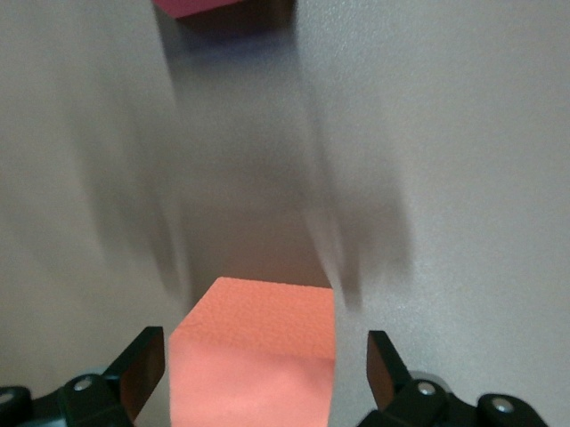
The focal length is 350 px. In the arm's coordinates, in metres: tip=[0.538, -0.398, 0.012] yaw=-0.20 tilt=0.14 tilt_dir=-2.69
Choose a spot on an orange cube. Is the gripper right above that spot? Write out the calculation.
Orange cube: pixel (254, 357)
Spot straight below the gripper: (266, 347)
Error right in the picture: about 0.004 m
Error up in the picture: about 0.021 m (measured parallel to the ground, though from here the point appears below the landing spot)
Picture right, in the arm's axes = (cos(yaw), sin(yaw)) = (cos(-0.20), sin(-0.20)) = (0.980, -0.199)
Picture up, in the arm's axes = (-sin(yaw), cos(yaw)) = (0.199, 0.980)
Move = error right * picture right + error up * picture up = 0.004 * (0.980, -0.199) + 0.021 * (0.199, 0.980) = (0.008, 0.020) m
New position = tip + move = (0.538, -0.398) + (0.008, 0.020) = (0.546, -0.378) m
Length of the move = sqrt(0.008^2 + 0.020^2) = 0.022 m
Lined up (within 0.02 m)? 0.022 >= 0.02, so no
